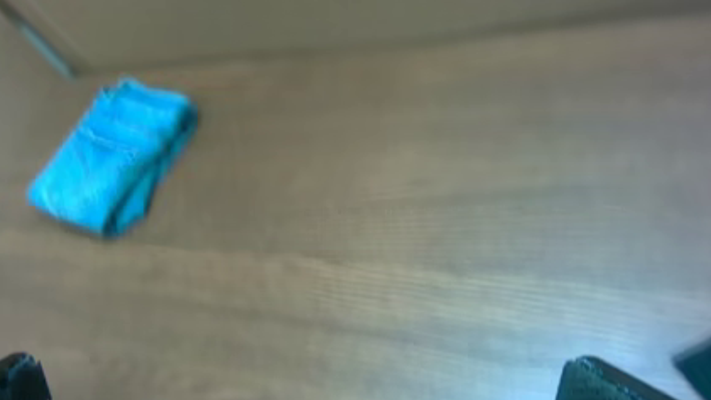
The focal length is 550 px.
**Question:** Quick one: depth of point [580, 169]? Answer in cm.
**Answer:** 62.1 cm

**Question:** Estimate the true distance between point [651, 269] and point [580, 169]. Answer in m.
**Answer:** 0.131 m

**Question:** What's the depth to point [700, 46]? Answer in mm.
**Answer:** 666 mm

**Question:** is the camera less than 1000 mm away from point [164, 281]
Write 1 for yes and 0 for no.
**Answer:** 1

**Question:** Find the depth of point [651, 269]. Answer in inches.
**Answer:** 21.3 in

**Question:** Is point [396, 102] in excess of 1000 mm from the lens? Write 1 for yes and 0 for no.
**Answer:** 0

